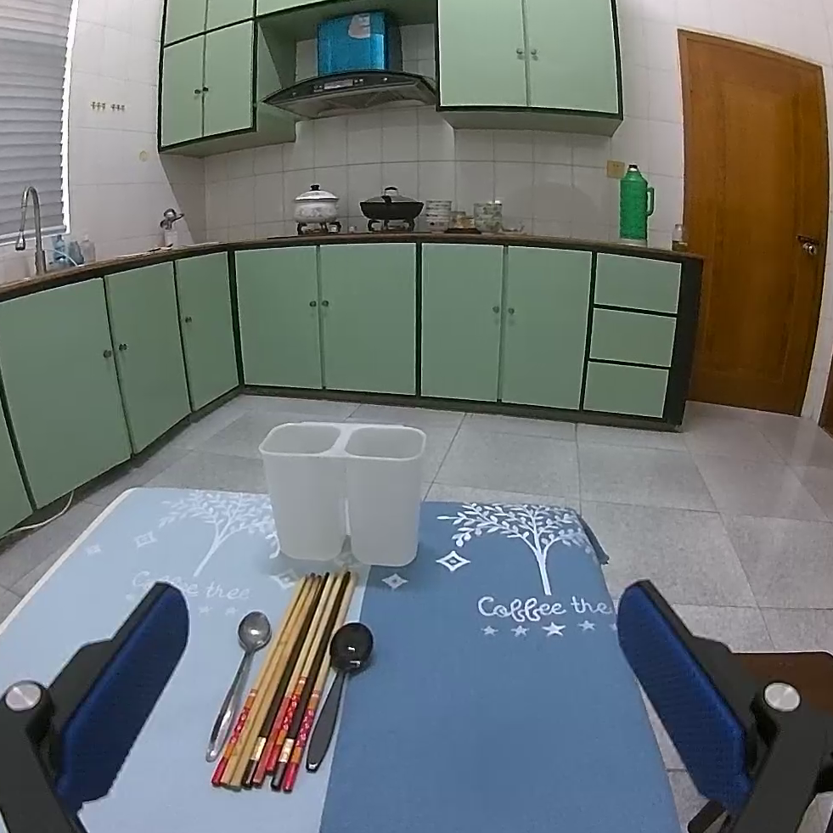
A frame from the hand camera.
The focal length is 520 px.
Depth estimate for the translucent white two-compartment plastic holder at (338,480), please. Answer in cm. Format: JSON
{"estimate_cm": 47.1}
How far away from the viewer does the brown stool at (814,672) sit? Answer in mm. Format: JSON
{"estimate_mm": 596}
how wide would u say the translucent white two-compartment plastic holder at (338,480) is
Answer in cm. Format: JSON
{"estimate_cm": 14.4}
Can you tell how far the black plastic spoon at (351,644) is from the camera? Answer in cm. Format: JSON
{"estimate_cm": 38.9}
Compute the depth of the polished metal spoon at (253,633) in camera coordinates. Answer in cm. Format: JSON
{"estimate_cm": 40.6}
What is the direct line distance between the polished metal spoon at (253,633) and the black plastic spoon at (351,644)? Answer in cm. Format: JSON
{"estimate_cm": 8.7}
